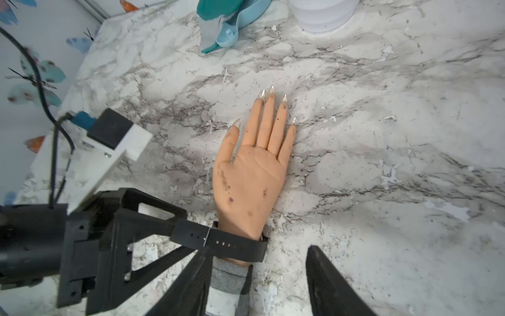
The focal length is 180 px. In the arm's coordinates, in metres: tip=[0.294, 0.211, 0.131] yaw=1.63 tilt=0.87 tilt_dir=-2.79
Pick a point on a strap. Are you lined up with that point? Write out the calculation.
Strap: at (197, 236)
Going straight down, the gripper lands at: (289, 242)
Offset right in the picture ≈ -0.073 m
Offset up in the picture ≈ 0.006 m
Picture right, in the arm's axes = (cos(yaw), sin(yaw)) = (cos(1.63), sin(1.63)) = (-0.059, 0.998)
Picture up, in the arm's axes = (-sin(yaw), cos(yaw)) = (-0.998, -0.059)
Move = offset right × picture right + offset up × picture up = -0.073 × (-0.059, 0.998) + 0.006 × (-0.998, -0.059) = (-0.002, -0.073) m
Target = tip + move = (0.294, 0.211) + (-0.002, -0.073) = (0.292, 0.138) m
Length of the move = √((-0.002)² + (-0.073)²) = 0.073 m
Lined up (within 0.02 m)? 0.073 ≥ 0.02, so no
